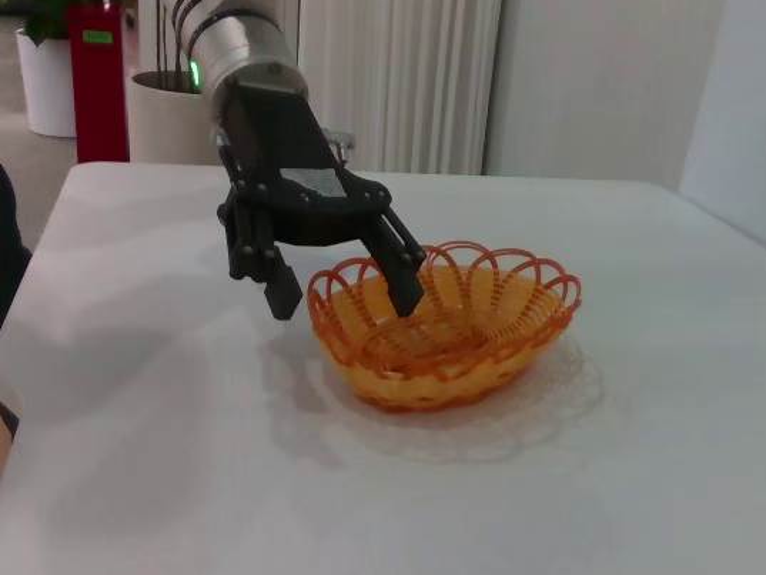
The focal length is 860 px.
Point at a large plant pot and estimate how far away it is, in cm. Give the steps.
Position in the image: (46, 63)
Endpoints: (43, 41), (49, 134)
Span in the image = √((49 - 43)² + (134 - 41)²) = 93 px
Actual span ≈ 35.6 cm
Depth = focal length · actual span / span in the image = 860 · 35.6 / 93 = 329.2 cm
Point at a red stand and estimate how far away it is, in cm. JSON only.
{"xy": [96, 42], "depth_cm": 307.8}
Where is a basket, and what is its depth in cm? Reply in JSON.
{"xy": [495, 306], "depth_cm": 54.3}
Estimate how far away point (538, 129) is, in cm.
157.8
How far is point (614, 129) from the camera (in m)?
1.268
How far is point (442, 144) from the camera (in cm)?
183.3
